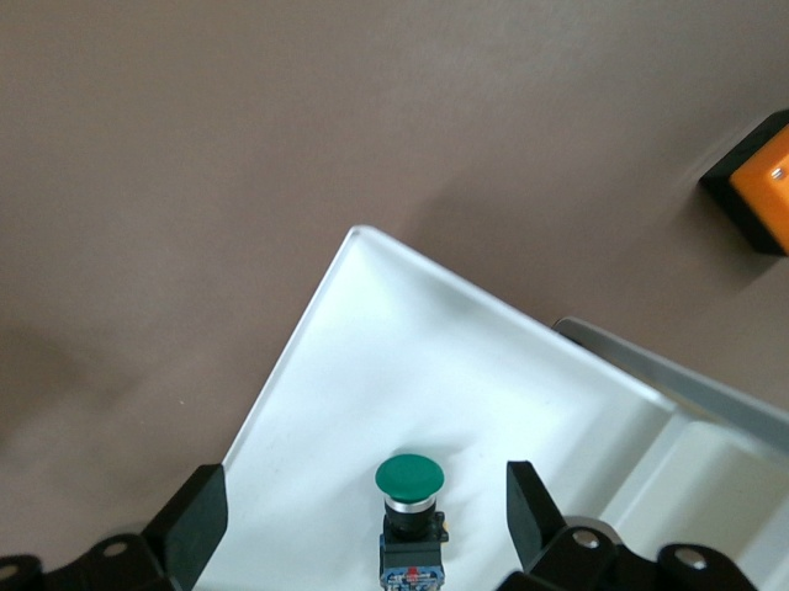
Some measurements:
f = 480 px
- In the hand cam, gripper up or down to aim squarely at the green button at (409, 477)?
= down
- How far should you strafe to line up with the green button at (409, 477)? I need it in cm.
= right by 1.9
- How much reach is still needed along the approach axis to get level with the green button at (409, 477)? I need it in cm. Just the number.
= 10.3
